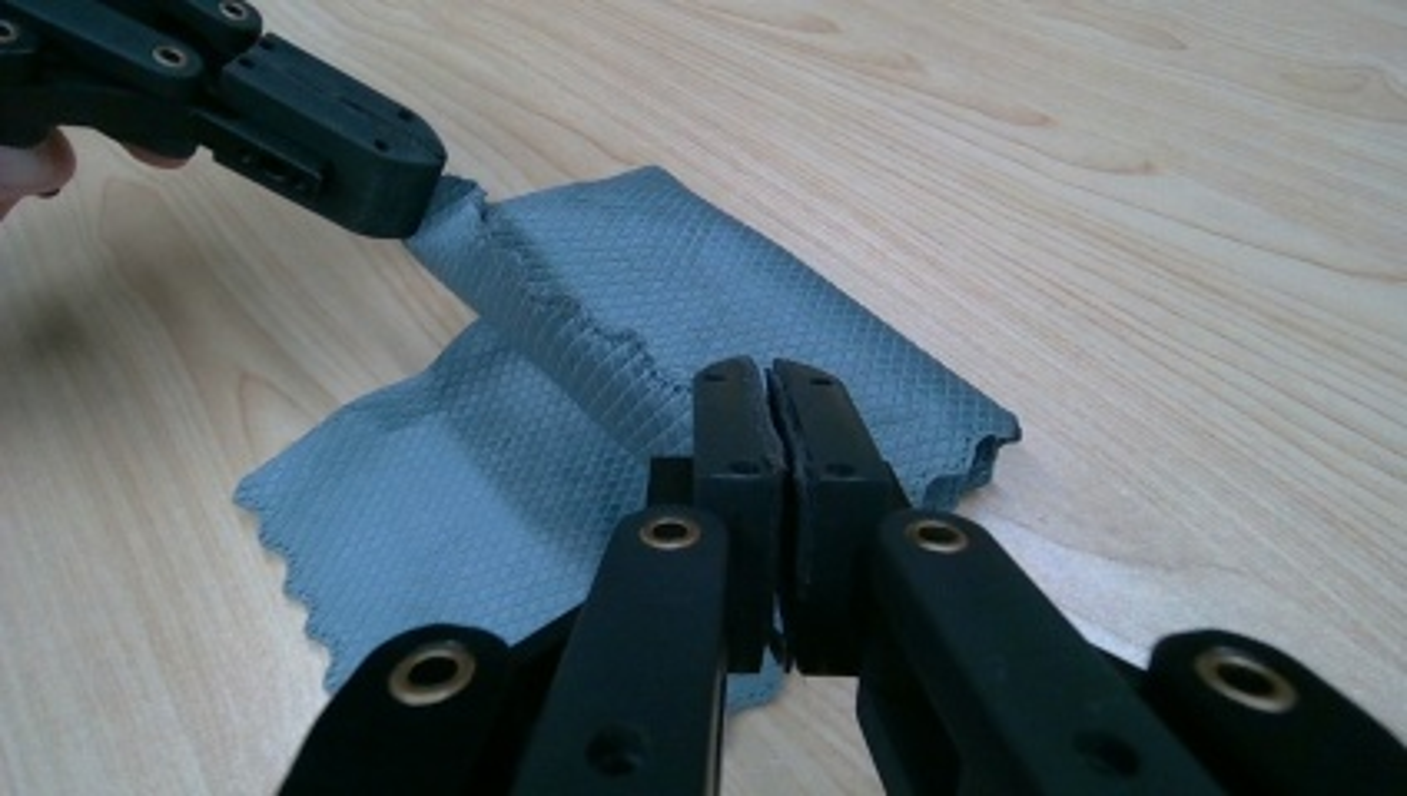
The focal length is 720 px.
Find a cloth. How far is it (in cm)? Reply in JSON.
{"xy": [446, 499], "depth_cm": 17.0}
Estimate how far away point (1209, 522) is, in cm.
14.8
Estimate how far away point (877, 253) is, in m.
0.197
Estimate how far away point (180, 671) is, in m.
0.157
